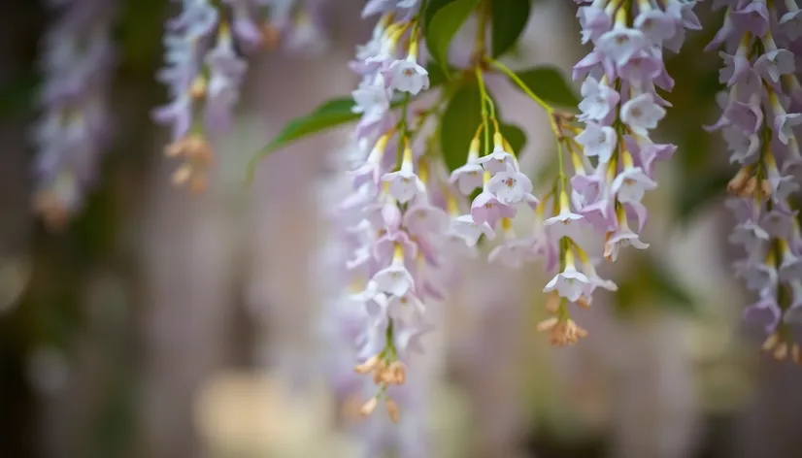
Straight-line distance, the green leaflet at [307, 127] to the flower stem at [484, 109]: 8 cm.
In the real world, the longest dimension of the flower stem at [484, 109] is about 3 cm.
